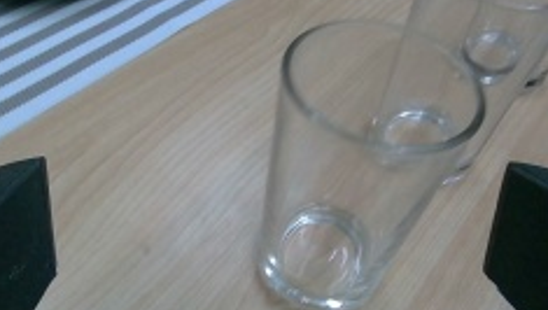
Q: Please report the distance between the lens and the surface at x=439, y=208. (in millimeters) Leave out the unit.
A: 274
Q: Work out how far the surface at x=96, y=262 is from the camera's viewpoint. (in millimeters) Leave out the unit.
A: 228
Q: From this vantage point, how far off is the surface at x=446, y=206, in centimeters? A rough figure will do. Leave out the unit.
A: 28
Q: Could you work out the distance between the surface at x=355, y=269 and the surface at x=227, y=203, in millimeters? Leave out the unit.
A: 91
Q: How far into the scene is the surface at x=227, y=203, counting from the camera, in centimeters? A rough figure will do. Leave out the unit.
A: 26
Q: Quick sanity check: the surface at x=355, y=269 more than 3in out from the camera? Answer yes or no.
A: yes
